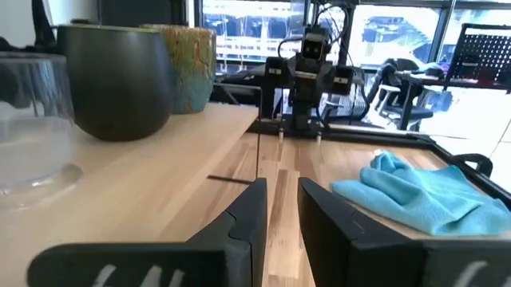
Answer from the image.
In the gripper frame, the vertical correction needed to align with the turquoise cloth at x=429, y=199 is 16.1 cm down.
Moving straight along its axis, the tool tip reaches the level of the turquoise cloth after 24.1 cm.
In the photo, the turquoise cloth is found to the right of the gripper.
